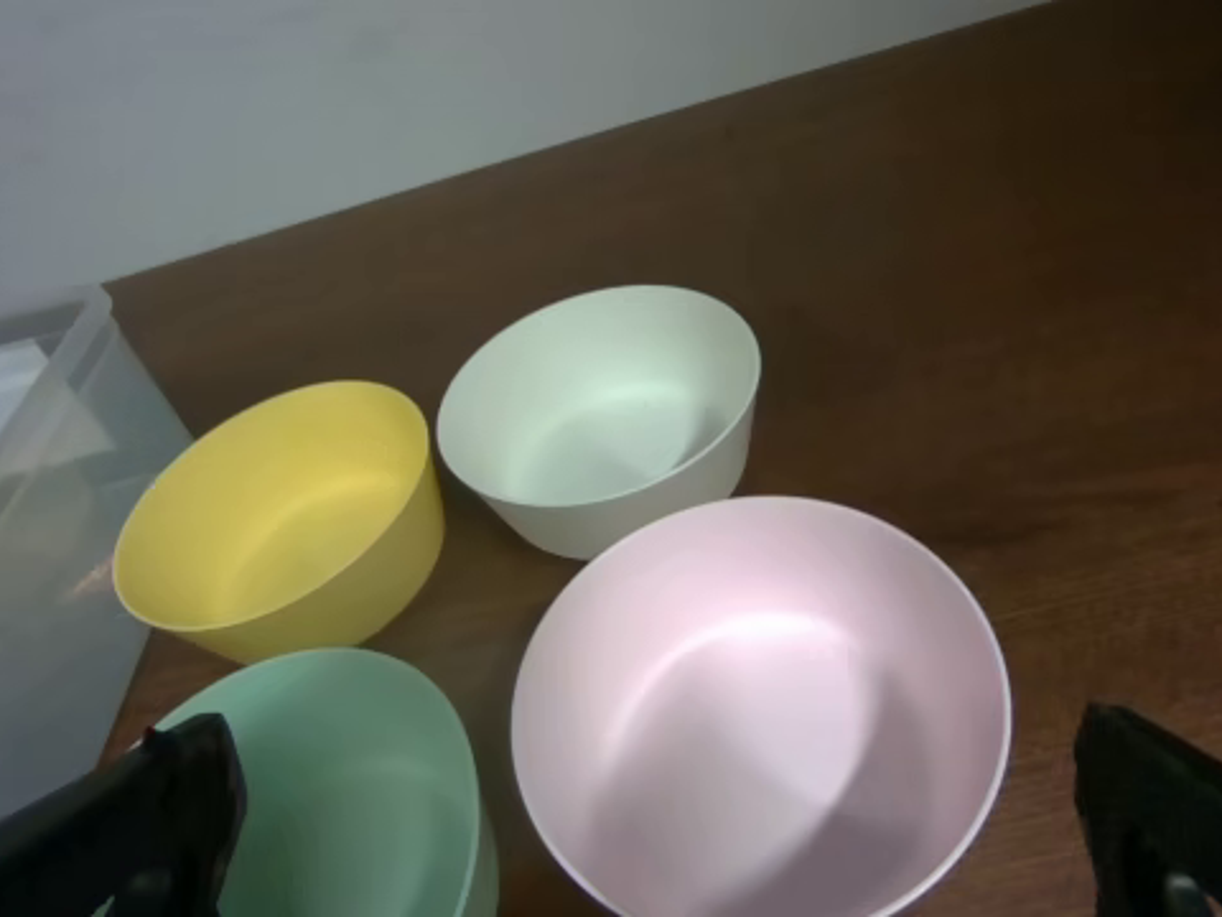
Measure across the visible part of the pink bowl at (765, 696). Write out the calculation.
True size ≈ 12.1 cm
Edges: (515, 706), (1009, 706)
Apparent size = 1009 - 515 = 494 px
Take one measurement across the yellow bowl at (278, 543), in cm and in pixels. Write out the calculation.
True size ≈ 11.5 cm
Edges: (117, 551), (439, 496)
Apparent size = √((439 - 117)² + (551 - 496)²) = 327 px
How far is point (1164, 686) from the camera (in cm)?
22.4
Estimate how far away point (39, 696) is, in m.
0.255
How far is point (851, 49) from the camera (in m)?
0.573
